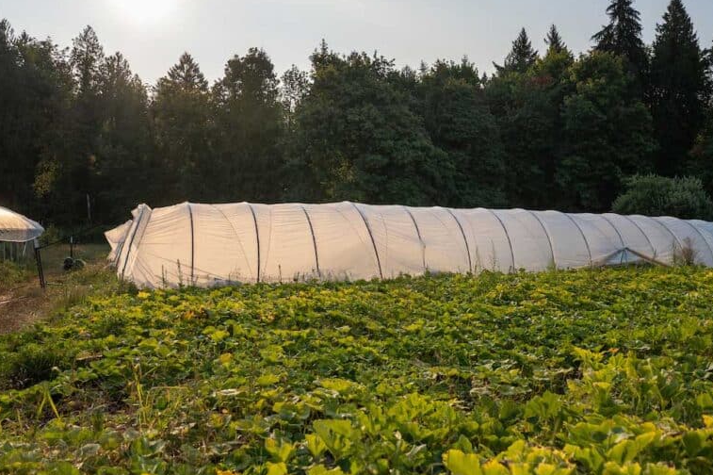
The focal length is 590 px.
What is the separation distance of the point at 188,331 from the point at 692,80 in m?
34.7

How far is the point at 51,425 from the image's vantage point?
2.98 meters

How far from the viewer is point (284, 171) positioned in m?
27.9

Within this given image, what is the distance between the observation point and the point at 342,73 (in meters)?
23.8

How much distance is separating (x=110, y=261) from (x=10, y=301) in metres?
4.18

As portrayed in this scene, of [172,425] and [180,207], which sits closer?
[172,425]

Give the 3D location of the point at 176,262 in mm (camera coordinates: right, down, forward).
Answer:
(-3076, 424, 10314)

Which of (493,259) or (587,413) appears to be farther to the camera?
(493,259)

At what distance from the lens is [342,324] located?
574cm

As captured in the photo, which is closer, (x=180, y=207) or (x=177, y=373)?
(x=177, y=373)

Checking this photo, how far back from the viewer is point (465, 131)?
89.3 feet

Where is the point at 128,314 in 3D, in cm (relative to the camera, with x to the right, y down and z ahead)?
(-217, 73, 578)

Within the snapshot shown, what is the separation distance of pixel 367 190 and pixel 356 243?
11.4 m

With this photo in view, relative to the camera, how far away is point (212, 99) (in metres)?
30.6

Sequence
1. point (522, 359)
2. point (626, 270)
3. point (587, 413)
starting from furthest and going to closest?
point (626, 270), point (522, 359), point (587, 413)

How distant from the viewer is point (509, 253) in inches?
493

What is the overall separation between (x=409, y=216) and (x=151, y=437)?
1023 cm

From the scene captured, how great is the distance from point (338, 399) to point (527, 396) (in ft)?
3.83

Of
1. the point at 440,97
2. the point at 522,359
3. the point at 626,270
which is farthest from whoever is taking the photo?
the point at 440,97

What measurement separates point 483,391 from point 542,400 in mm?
826

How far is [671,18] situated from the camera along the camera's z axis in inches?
1306

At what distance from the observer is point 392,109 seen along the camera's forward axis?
23.3 m

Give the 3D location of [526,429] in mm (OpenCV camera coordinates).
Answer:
(666, 748, 2305)
